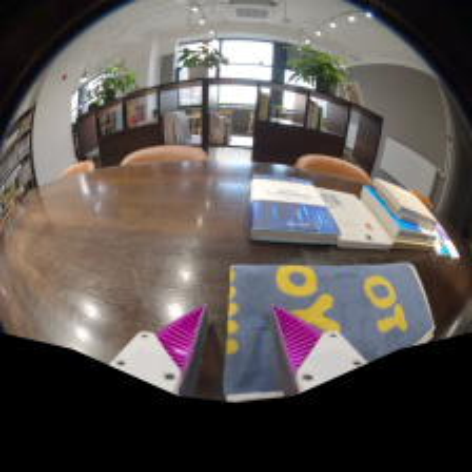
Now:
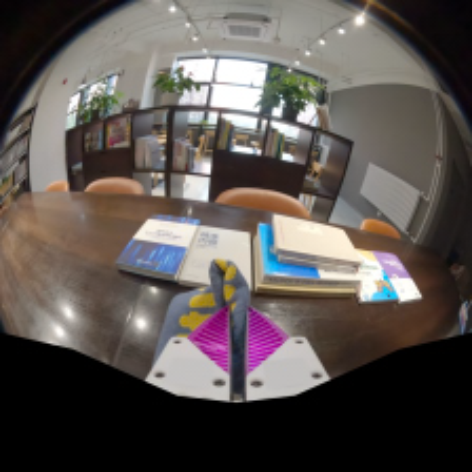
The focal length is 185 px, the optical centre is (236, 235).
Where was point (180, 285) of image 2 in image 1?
[338, 248]
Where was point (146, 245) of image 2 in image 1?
[281, 205]
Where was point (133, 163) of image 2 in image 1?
[163, 139]
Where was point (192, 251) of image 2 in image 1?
[329, 211]
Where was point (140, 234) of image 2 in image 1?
[260, 195]
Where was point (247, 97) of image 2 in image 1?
[257, 76]
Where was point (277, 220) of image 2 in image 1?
[381, 182]
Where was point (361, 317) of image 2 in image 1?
[440, 266]
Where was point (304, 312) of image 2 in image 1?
[418, 262]
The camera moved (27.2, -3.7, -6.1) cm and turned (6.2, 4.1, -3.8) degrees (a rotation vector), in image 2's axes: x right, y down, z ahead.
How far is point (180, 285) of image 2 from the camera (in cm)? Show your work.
In image 1: (338, 248)
Lens distortion: too large to triangulate
Depth ≈ 35.9 cm
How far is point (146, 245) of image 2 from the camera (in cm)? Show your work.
In image 1: (281, 205)
Lens distortion: too large to triangulate
Depth ≈ 39.9 cm
